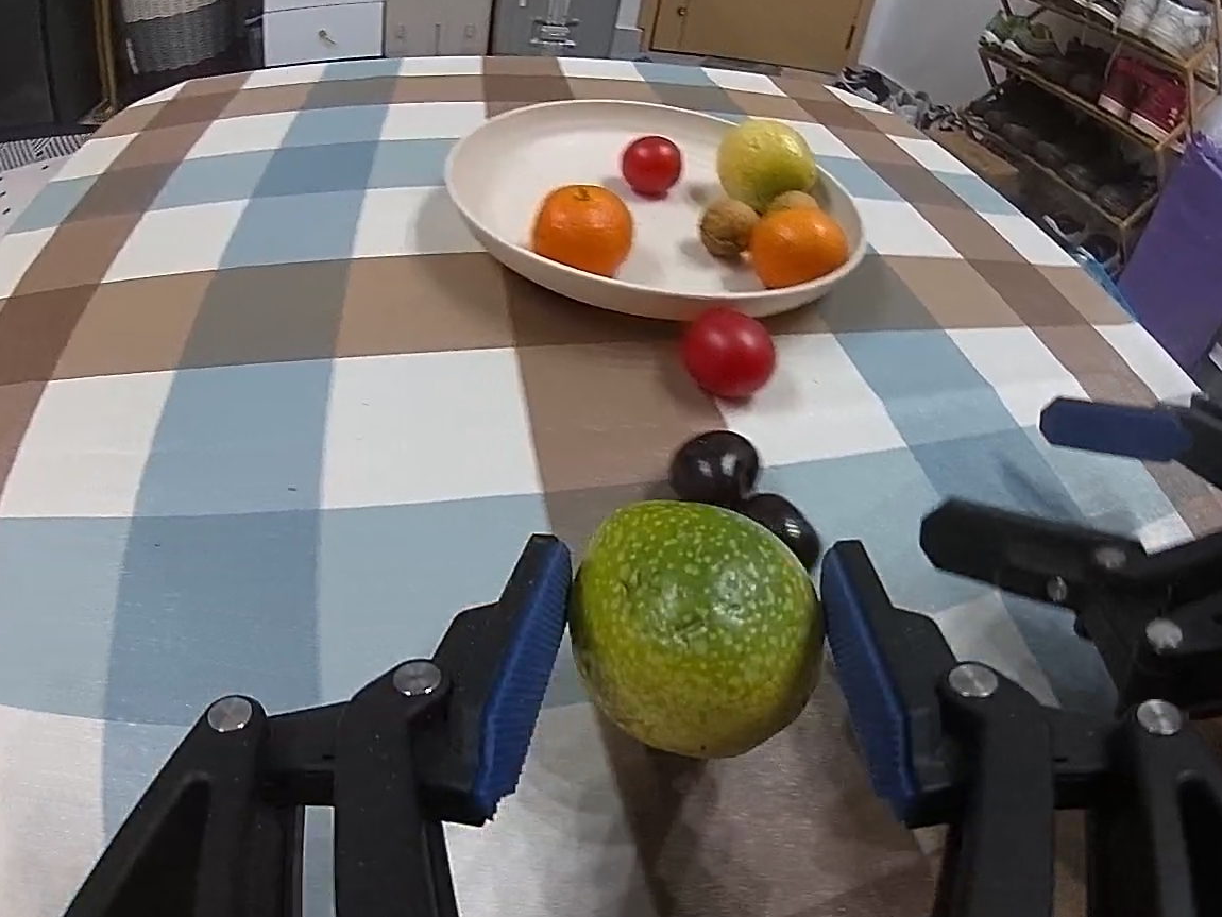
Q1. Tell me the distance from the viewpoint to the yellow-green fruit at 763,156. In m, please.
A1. 0.311

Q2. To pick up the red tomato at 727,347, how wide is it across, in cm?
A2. 3.2

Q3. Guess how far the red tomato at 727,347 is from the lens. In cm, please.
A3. 22.0

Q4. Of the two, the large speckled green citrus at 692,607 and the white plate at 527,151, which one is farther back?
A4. white plate

